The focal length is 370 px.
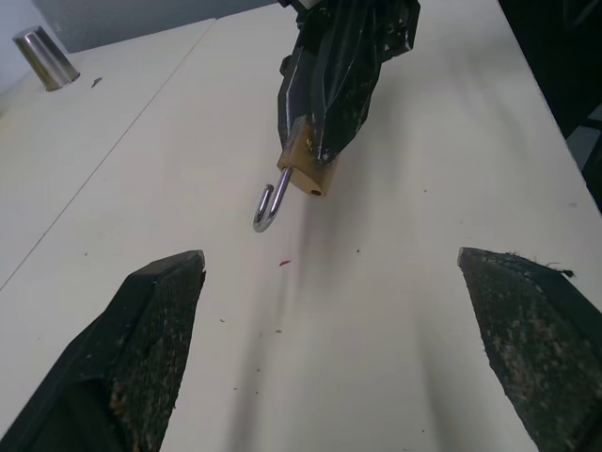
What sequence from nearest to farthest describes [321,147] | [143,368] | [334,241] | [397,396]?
[143,368]
[321,147]
[397,396]
[334,241]

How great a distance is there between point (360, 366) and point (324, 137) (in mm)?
105

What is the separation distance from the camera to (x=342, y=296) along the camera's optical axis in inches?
7.71

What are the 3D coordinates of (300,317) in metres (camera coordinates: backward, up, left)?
(-0.195, -0.047, 0.000)

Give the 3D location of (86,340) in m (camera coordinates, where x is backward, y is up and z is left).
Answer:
(-0.061, -0.019, 0.036)

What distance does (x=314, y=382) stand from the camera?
0.171 meters

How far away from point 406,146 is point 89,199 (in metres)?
0.273

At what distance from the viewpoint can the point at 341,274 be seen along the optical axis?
0.205m

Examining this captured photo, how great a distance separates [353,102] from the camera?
130 millimetres

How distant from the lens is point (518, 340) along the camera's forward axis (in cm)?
7.5

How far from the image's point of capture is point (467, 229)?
0.665 feet

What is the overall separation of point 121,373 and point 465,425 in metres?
0.138

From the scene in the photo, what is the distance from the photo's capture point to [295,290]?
0.678 ft

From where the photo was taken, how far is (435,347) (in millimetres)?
166

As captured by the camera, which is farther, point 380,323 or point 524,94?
point 524,94

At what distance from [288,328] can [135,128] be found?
30.4 cm

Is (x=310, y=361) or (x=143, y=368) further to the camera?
(x=310, y=361)

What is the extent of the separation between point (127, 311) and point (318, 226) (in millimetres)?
172

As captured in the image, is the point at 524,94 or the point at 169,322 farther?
the point at 524,94

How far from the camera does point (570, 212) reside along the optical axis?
0.196 metres

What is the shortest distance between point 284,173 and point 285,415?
10.9 cm

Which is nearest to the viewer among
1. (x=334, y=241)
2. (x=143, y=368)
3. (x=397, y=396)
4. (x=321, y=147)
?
(x=143, y=368)

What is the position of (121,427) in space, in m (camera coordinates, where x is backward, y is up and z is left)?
(-0.059, -0.032, 0.029)
